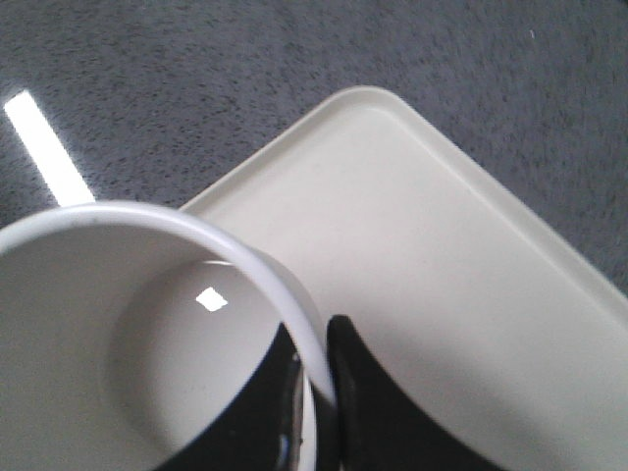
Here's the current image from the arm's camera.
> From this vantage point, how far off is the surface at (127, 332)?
about 15.9 cm
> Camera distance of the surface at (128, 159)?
about 34.2 cm
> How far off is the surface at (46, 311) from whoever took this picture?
about 13.1 cm
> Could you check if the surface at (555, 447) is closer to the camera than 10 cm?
nope
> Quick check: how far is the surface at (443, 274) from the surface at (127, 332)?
about 17.4 cm
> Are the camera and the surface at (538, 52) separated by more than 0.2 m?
yep
